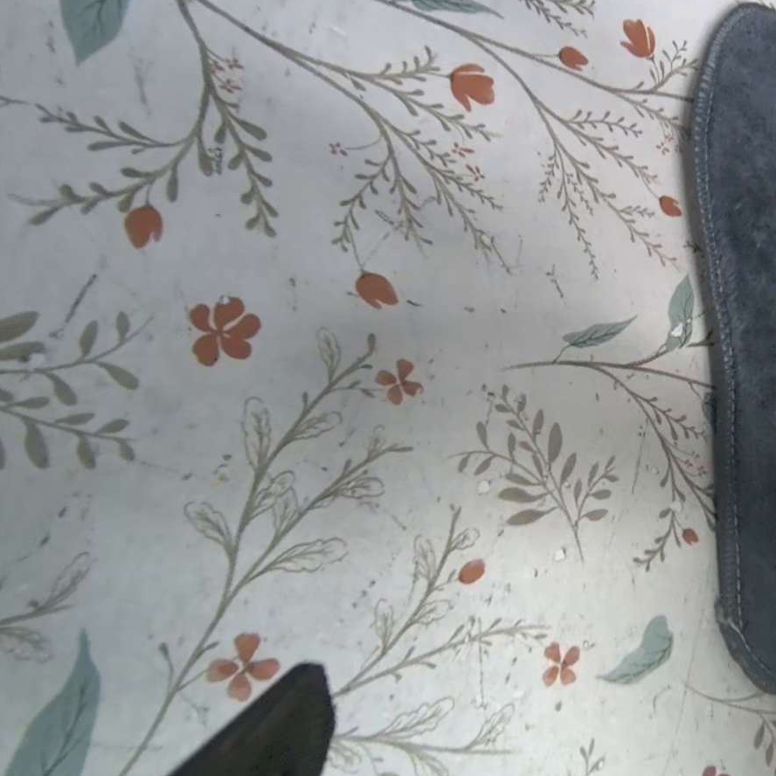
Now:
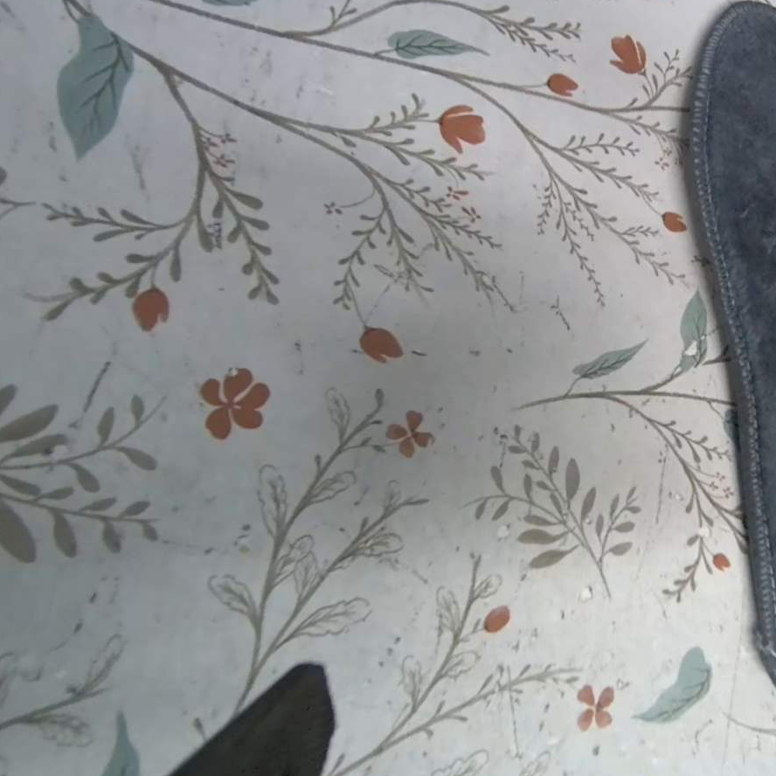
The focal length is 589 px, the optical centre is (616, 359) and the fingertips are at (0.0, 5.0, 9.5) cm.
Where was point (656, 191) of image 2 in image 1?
[655, 174]
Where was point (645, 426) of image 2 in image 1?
[628, 400]
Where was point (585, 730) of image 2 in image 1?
[549, 686]
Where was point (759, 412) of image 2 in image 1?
[738, 397]
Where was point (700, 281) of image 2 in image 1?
[690, 266]
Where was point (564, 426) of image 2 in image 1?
[551, 391]
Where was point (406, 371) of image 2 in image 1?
[400, 320]
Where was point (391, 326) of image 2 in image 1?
[388, 273]
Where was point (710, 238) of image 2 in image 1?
[704, 225]
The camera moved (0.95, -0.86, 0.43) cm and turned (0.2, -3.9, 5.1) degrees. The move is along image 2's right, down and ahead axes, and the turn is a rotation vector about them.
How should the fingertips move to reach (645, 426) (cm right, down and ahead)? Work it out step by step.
Match in image 1: (628, 400)
Lens distortion: small
Without the rotation = (628, 400) rotated by (-0.2, 3.9, -5.1) degrees = (672, 399)
Shift in x = 672 − 645 = 27 px
Pixels from centre = 672 − 616 = 56 px
Depth = (focal length × move right − pixels from centre × move ahead) / shift = (589 × 0.95 − 56 × 0.43) / 27 = (559.55 − 24.08) / 27 = 535.47 / 27 = 19.8 cm
Right of the camera ≈ 1.0 cm
Down from the camera ≈ 2.1 cm
From the fingertips = (right, down, depth) − fingertips = (1.0, 2.1, 19.8) − (0.0, 5.0, 9.5) = (1.0, -2.9, 10.3) cm
Would the fingertips close on that exact spot? no
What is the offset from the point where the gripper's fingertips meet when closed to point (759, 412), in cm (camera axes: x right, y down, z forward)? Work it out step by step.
Match in image 1: (738, 397)
Lens distortion: small
Without the rotation = (738, 397) rotated by (-0.2, 3.9, -5.1) degrees = (784, 387)
Shift in x = 784 − 759 = 25 px
Pixels from centre = 784 − 616 = 168 px
Depth = (focal length × move right − pixels from centre × move ahead) / shift = (589 × 0.95 − 168 × 0.43) / 25 = (559.55 − 72.24) / 25 = 487.31 / 25 = 19.5 cm
Right of the camera ≈ 4.7 cm
Down from the camera ≈ 1.6 cm
From the fingertips = (right, down, depth) − fingertips = (4.7, 1.6, 19.5) − (0.0, 5.0, 9.5) = (4.7, -3.4, 10.0) cm
Would the fingertips close on that exact spot? no
